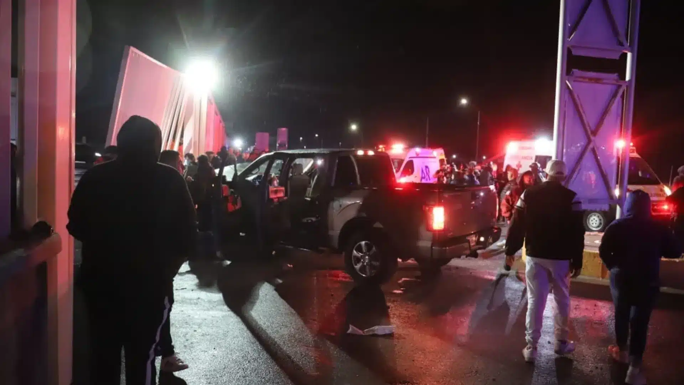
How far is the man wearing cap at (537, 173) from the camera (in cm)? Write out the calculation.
Endpoints: (534, 162), (541, 183)
True size ≈ 36.2 cm
Apparent size = sqrt((541 - 534)^2 + (183 - 162)^2) = 22 px
Focal length ≈ 560 px
Distance from the camera = focal length * true size / apparent size = 560 * 36.2 / 22 = 921.5 cm
